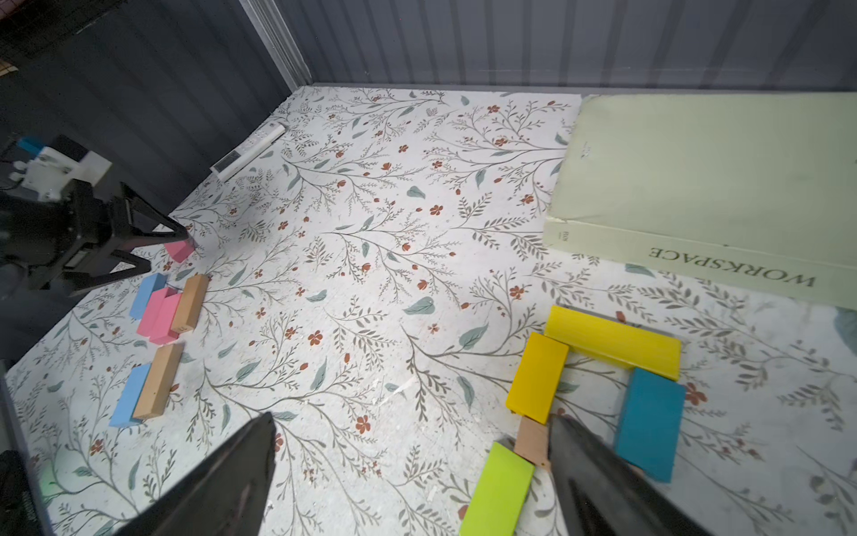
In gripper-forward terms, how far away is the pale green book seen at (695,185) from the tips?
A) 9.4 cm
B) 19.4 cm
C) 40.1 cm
B)
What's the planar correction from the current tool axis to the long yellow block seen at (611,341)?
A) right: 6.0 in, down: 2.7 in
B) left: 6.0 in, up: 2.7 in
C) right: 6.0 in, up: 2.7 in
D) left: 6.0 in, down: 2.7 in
A)
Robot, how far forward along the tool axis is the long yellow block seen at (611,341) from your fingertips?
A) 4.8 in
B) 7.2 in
A)
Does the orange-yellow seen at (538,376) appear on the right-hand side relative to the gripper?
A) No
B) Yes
B)
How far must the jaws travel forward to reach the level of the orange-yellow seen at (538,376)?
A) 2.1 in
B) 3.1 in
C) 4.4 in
C)
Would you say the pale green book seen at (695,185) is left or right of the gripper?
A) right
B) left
A)
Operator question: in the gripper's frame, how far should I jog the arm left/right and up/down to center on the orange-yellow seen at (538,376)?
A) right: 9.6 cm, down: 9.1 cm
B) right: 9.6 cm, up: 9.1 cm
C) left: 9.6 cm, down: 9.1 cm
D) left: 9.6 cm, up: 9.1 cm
A)
